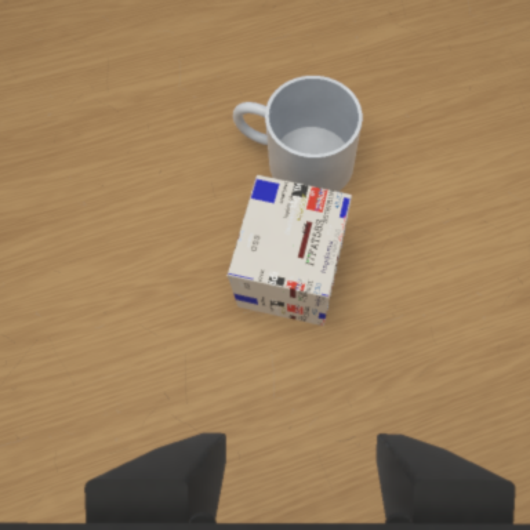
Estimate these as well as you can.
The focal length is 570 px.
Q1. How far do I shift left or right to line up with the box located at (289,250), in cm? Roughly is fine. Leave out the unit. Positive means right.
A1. -1

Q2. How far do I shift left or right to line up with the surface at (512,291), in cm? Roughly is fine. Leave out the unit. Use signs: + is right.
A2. 20

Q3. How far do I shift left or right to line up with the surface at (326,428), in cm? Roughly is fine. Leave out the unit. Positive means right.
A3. 2

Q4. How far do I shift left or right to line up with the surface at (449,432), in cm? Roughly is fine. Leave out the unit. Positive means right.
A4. 13

